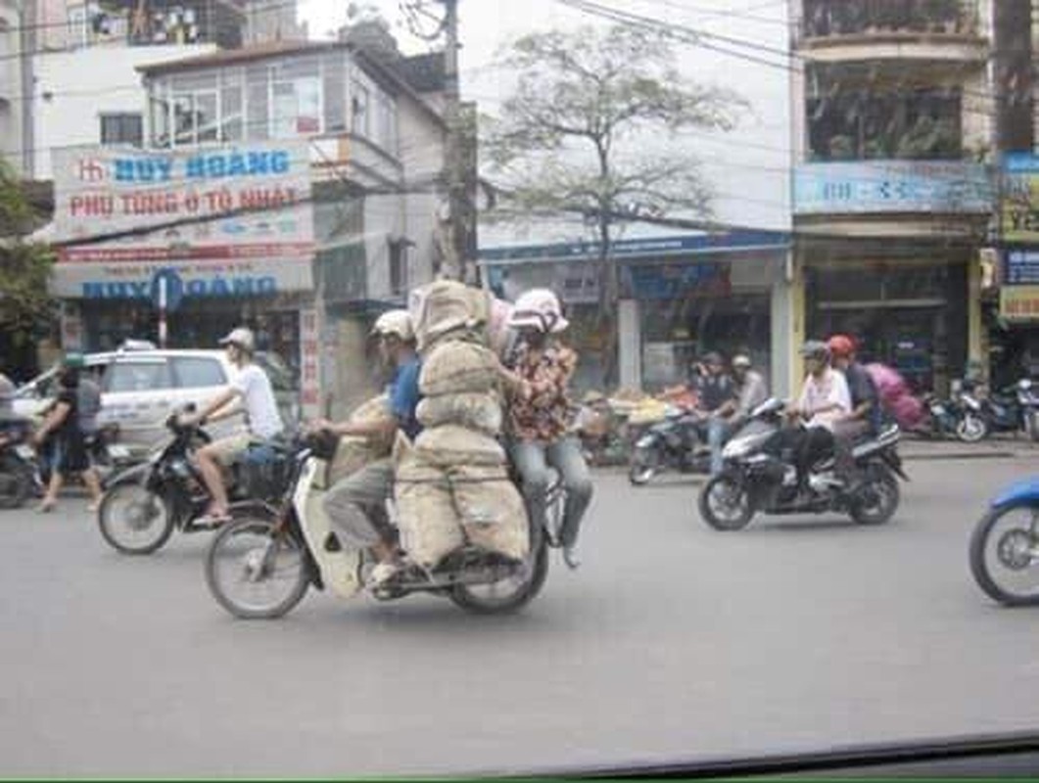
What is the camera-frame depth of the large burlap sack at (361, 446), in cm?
568.4
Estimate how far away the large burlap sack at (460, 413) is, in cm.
535.2
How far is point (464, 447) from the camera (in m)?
5.352
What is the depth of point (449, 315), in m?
5.055
